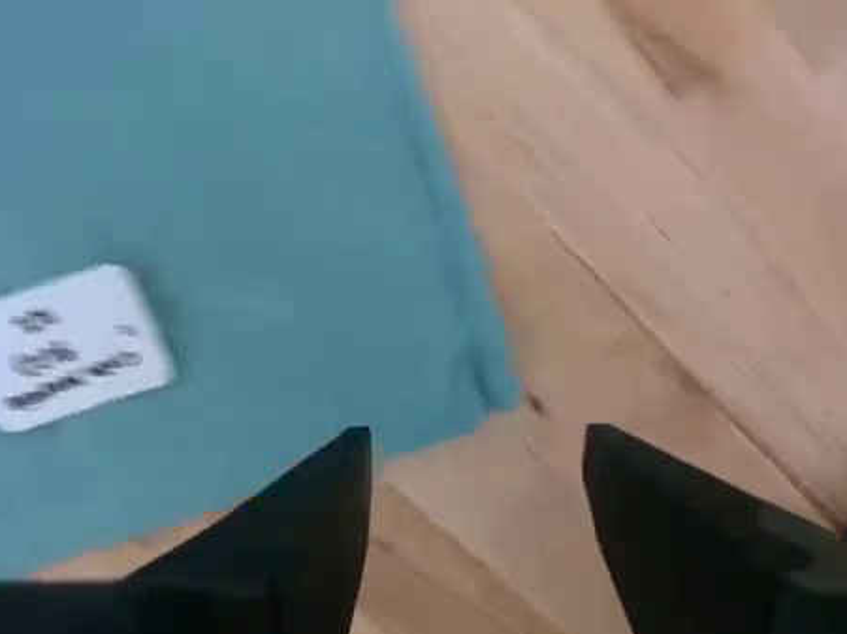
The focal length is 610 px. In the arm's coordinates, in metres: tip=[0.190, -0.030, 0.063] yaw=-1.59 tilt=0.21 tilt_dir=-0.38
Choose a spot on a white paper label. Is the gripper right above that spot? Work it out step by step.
White paper label: pixel (61, 348)
Spot straight below the gripper: (434, 364)
Error right in the picture ≈ -0.101 m
Error up in the picture ≈ 0.007 m
Picture right, in the arm's axes = (cos(yaw), sin(yaw)) = (cos(-1.59), sin(-1.59)) = (-0.019, -1.000)
Picture up, in the arm's axes = (-sin(yaw), cos(yaw)) = (1.000, -0.019)
Move = error right × picture right + error up × picture up = -0.101 × (-0.019, -1.000) + 0.007 × (1.000, -0.019) = (0.009, 0.101) m
Target = tip + move = (0.190, -0.030) + (0.009, 0.101) = (0.199, 0.071) m
Length of the move = √(0.009² + 0.101²) = 0.101 m
Lined up (within 0.02 m)? 0.101 ≥ 0.02, so no
